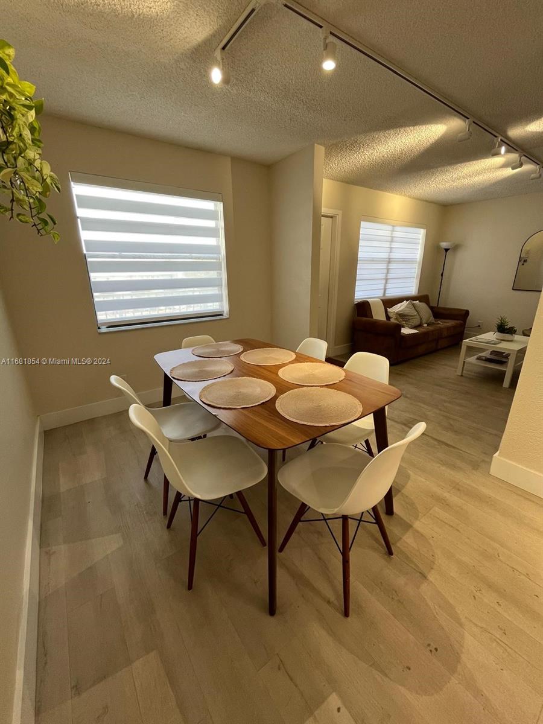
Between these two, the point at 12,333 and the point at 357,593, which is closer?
the point at 357,593

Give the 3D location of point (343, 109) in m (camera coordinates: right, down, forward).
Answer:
(0.55, -1.92, 2.14)

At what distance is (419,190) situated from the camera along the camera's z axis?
14.9 feet

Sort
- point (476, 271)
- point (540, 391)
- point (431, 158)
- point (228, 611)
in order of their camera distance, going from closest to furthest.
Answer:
point (228, 611), point (540, 391), point (431, 158), point (476, 271)

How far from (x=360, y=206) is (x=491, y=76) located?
8.39 ft

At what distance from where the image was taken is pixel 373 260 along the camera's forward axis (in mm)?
4852

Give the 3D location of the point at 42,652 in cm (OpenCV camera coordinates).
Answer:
(-87, 110, 107)

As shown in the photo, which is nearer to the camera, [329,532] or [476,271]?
[329,532]

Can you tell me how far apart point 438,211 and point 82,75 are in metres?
6.10

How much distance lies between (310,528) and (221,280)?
2.69m

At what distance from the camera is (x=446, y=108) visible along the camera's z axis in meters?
2.17

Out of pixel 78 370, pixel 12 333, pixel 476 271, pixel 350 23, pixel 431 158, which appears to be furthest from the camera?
pixel 476 271

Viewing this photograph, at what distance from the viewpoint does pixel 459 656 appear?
104 centimetres

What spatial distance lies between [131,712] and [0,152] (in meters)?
1.66

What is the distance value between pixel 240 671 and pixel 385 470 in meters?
0.89

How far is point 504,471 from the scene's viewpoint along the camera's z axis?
1897 mm

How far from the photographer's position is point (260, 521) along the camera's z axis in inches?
64.1

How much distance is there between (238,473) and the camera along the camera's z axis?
131cm

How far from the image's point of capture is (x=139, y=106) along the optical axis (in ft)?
6.66

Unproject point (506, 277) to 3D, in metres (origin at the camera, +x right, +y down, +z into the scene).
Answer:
(4.32, -1.56, 5.19)

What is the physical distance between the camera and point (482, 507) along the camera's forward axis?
66.8 inches

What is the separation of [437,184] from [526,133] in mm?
1613
